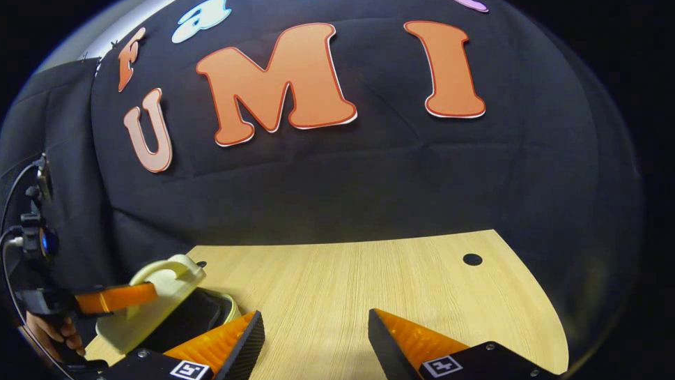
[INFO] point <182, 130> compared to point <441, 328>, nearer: Point <441, 328>
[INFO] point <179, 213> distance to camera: 62.3 cm
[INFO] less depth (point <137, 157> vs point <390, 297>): Point <390, 297>
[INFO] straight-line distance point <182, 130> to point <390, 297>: 69.4 cm
